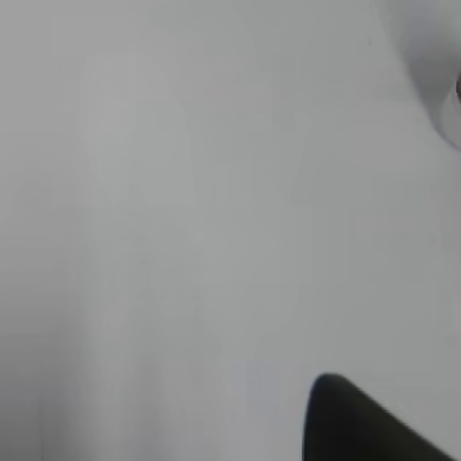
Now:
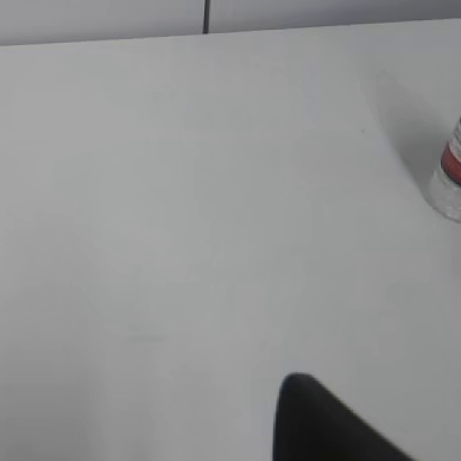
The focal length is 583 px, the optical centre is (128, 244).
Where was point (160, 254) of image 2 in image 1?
[147, 182]
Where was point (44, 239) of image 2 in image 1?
[22, 162]
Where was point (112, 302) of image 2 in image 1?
[94, 233]
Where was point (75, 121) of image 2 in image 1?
[58, 27]
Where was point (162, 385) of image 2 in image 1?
[144, 323]
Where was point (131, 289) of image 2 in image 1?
[114, 219]
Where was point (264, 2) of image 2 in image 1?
out of view
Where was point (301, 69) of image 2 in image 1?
out of view
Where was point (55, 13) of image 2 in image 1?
out of view
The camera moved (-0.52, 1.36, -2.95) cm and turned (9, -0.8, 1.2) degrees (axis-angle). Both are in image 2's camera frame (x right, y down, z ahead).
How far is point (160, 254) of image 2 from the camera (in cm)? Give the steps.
Same point in image 1: (147, 182)
Lens distortion: small
With the camera's turn undone = (147, 182) rotated by (-9, 0.8, -1.2) degrees = (155, 273)
Shift in y = 273 - 254 = 19 px
Pixels from centre = 273 - 244 = 29 px
Depth = (focal length × move down - pixels from centre × move ahead) / shift = (583 × 1.36 - 29 × (-2.95)) / 19 = (792.88 - (-85.55)) / 19 = 878.43 / 19 = 46.2 cm
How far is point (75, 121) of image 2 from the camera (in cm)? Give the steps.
Same point in image 1: (58, 27)
Lens distortion: small
With the camera's turn undone = (58, 27) rotated by (-9, 0.8, -1.2) degrees = (66, 128)
Shift in x = 66 - 75 = -9 px, too small to triangulate
Depth by eye ≈ 57.8 cm
